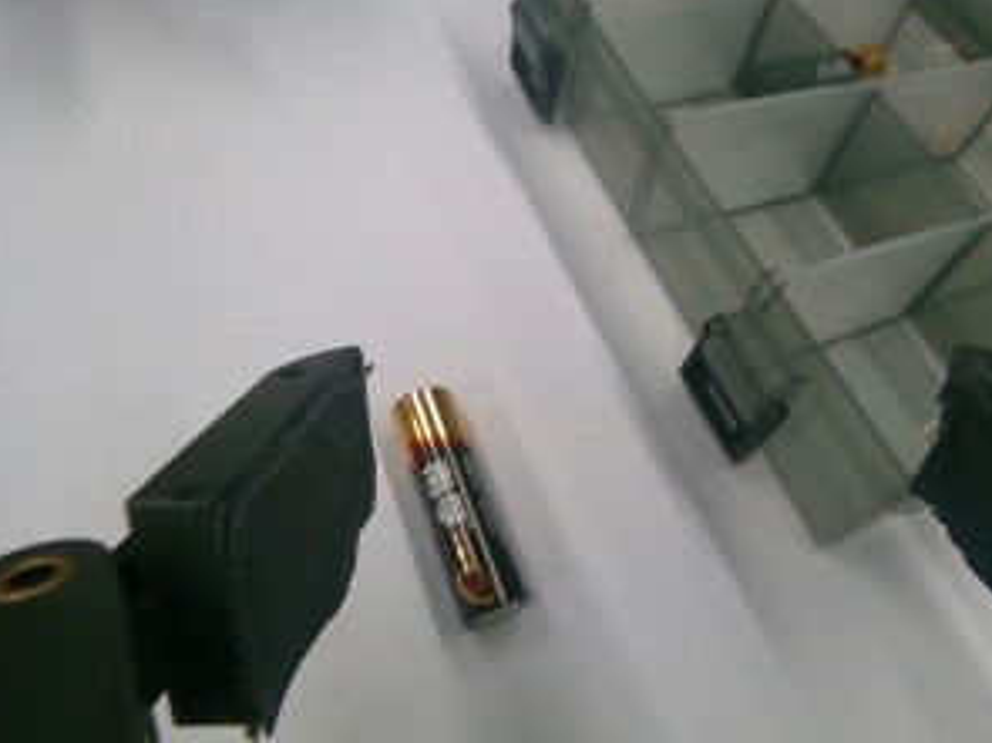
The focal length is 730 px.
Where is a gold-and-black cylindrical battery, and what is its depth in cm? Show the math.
Pixel: (472, 546)
Edges: (417, 390), (498, 619)
Span in pixels = √((498 − 417)² + (619 − 390)²) = 243 px
True span ≈ 5.1 cm
Depth = focal length × true span ÷ span in pixels = 730 × 5.1 ÷ 243 = 15.3 cm
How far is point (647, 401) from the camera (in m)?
0.181
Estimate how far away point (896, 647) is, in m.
0.158
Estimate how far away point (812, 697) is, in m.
0.150
